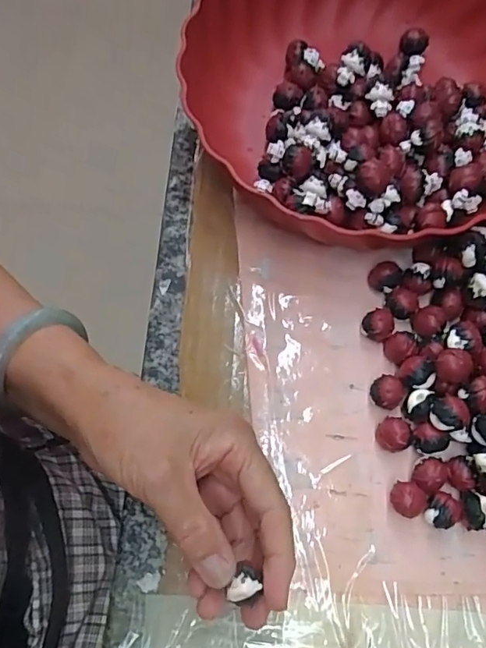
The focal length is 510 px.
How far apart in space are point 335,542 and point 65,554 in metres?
0.17

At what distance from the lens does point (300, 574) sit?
0.26 meters

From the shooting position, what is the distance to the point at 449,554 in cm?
26.2

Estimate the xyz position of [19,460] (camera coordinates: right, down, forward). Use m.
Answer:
(-0.141, 0.090, 0.314)

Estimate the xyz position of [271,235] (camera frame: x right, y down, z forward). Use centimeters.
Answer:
(2.0, -5.5, 35.9)

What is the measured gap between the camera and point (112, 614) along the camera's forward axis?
253mm

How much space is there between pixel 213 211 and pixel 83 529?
23.1cm

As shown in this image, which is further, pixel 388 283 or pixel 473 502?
pixel 388 283

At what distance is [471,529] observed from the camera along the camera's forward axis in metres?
0.27

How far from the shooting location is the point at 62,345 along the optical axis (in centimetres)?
26.8

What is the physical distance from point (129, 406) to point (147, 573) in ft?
0.34

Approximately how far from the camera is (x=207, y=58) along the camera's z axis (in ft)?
1.28

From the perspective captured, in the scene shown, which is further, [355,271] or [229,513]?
[355,271]

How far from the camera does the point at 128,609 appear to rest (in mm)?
254

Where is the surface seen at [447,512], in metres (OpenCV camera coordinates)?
(0.110, 0.103, 0.255)

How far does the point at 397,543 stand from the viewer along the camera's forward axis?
26.4cm

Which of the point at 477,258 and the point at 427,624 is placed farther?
the point at 477,258

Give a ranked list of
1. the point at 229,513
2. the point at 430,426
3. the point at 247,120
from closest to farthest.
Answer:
the point at 229,513
the point at 430,426
the point at 247,120

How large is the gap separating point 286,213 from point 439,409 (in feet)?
0.46

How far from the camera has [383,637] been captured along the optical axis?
23.9 centimetres

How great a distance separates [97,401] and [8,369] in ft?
0.21

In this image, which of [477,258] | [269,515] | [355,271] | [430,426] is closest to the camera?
[269,515]
